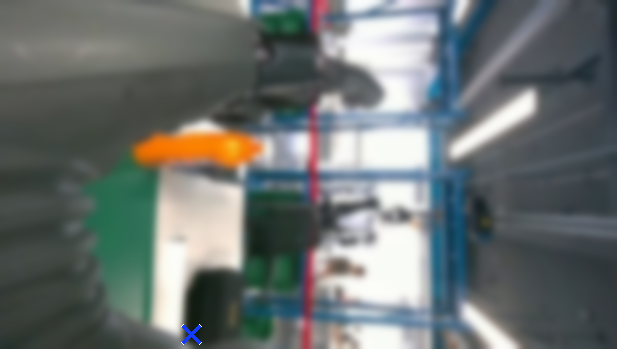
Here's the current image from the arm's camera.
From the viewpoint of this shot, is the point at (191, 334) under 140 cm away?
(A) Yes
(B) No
A
